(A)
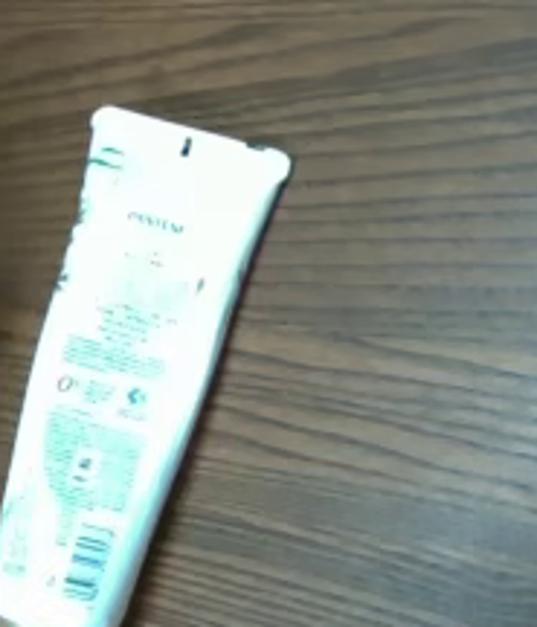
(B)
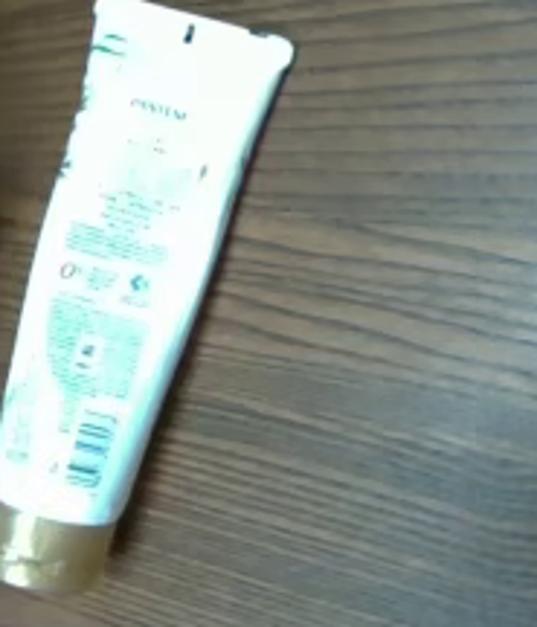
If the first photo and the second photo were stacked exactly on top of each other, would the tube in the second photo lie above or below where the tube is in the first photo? above
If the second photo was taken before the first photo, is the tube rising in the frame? no
